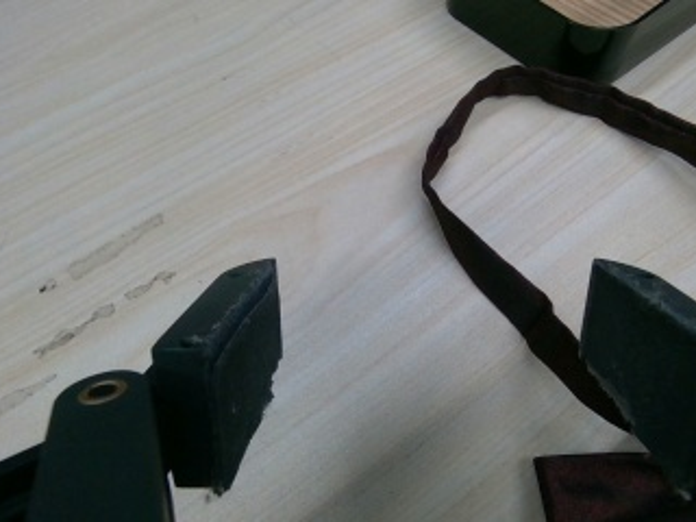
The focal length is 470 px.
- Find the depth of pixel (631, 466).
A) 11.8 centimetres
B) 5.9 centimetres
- A) 11.8 centimetres
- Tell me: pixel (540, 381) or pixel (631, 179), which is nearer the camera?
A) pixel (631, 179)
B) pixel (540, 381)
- B) pixel (540, 381)
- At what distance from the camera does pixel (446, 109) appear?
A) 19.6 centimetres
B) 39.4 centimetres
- A) 19.6 centimetres
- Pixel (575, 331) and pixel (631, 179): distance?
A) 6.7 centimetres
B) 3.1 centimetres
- A) 6.7 centimetres
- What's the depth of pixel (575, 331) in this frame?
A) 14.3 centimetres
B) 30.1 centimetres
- A) 14.3 centimetres
